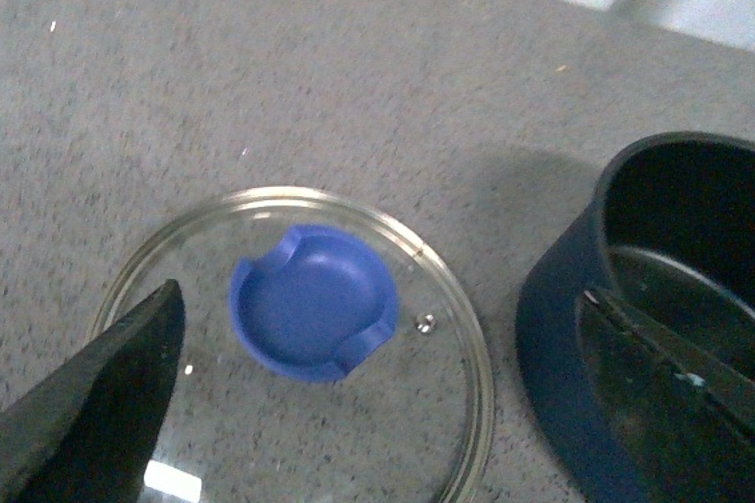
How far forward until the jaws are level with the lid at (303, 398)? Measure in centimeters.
About 6.7 cm.
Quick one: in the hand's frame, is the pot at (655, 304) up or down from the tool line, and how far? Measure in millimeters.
Down: 122 mm.
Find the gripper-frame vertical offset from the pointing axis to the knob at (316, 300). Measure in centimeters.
Down: 5.9 cm.
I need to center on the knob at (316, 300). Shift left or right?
Left.
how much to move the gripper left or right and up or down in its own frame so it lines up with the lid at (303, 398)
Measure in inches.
Left: 0.7 in and down: 4.4 in.
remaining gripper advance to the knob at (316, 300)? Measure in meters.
About 0.067 m.
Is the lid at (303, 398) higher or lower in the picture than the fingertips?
Lower.
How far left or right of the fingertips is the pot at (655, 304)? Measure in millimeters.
Right: 165 mm.
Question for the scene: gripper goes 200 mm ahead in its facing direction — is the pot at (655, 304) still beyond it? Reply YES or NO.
NO.
